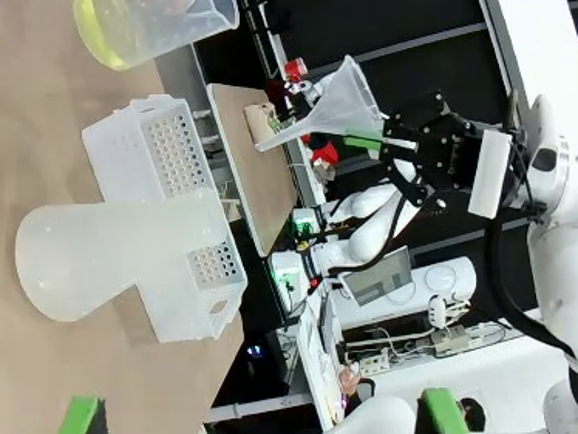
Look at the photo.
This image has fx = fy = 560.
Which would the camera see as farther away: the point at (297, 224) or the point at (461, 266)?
the point at (461, 266)

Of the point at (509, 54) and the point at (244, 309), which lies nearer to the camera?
the point at (244, 309)

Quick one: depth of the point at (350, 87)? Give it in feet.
1.9 ft

